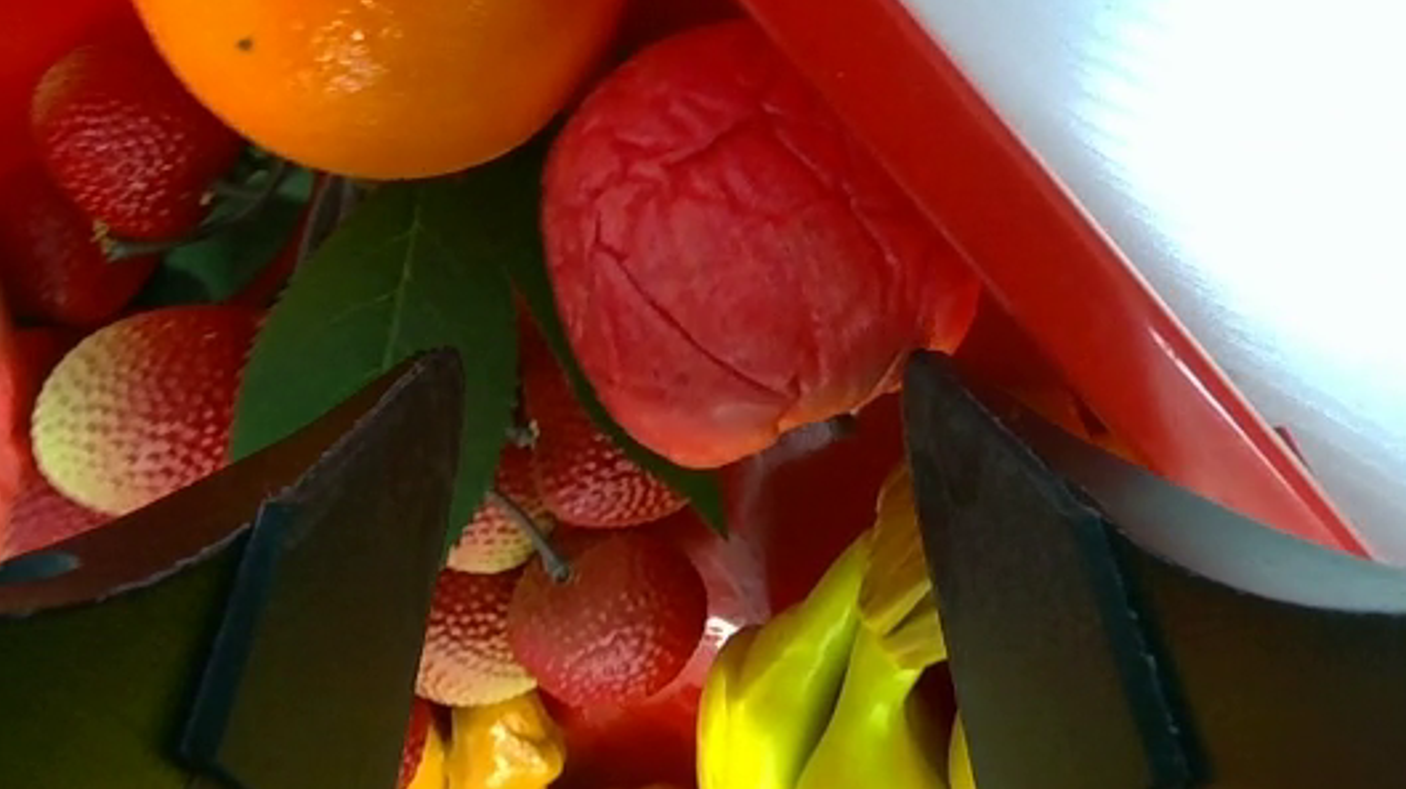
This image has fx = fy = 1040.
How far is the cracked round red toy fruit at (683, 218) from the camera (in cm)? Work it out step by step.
Real span ≈ 5.8 cm
Opposite edges: (582, 102), (851, 411)
Span in pixels = sqrt((851 - 582)^2 + (411 - 102)^2) = 410 px
Depth = focal length * real span / span in pixels = 1040 * 5.8 / 410 = 14.7 cm
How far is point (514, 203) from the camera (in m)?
0.18
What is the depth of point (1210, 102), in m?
0.18
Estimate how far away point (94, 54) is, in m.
0.19
